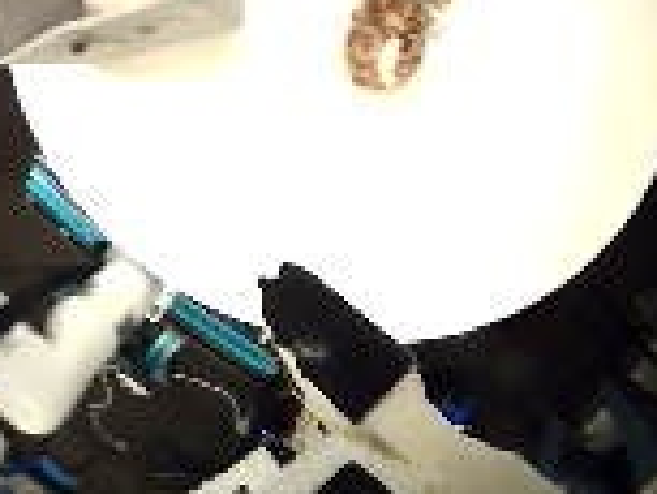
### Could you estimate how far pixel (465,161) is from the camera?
36.2 cm

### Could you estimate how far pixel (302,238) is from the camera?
40.6 cm

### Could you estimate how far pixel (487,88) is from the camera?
32.6 cm

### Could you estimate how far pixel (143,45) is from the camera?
26.7 cm

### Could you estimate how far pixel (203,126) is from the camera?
34.4 cm

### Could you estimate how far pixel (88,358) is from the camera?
32.2 cm

